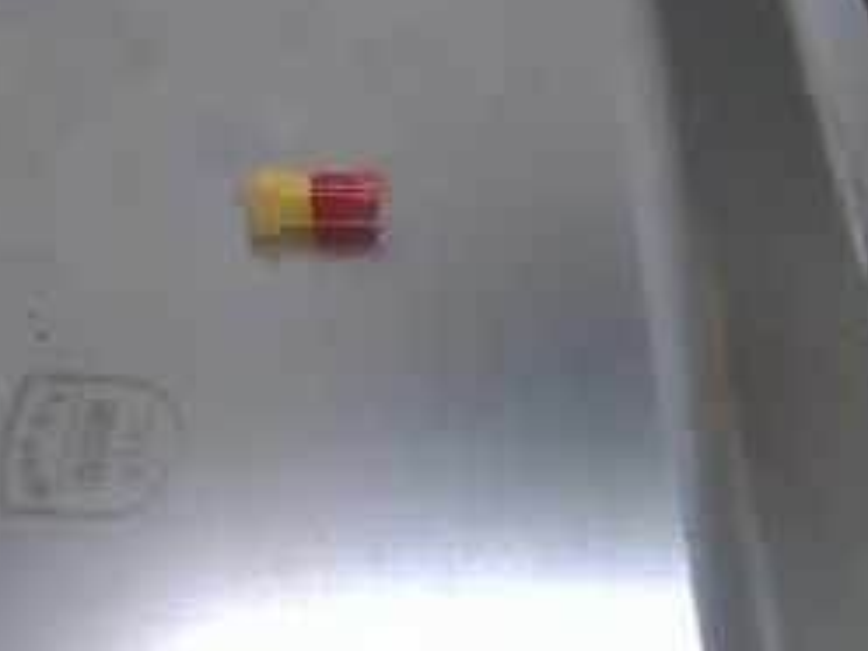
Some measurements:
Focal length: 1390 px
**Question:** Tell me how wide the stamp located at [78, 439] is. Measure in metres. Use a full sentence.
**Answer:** A grasp on the stamp located at [78, 439] requires a jaw opening of about 0.021 metres.

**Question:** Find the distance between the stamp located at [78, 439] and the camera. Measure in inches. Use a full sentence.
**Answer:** Along the camera's viewing axis, the stamp located at [78, 439] is 6.8 inches out.

